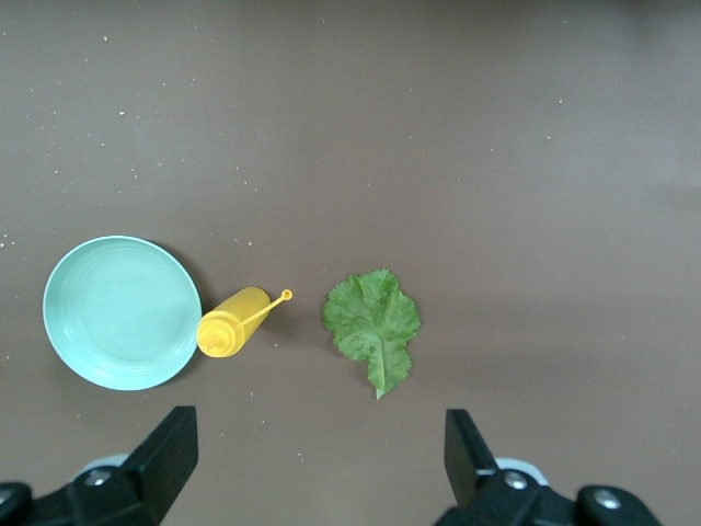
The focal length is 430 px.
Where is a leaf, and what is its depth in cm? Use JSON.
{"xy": [370, 318], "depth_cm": 54.6}
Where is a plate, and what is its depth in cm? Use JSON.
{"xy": [123, 307], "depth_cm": 54.6}
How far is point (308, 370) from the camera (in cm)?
56.4
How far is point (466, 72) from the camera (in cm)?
51.8
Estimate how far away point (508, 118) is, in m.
0.525
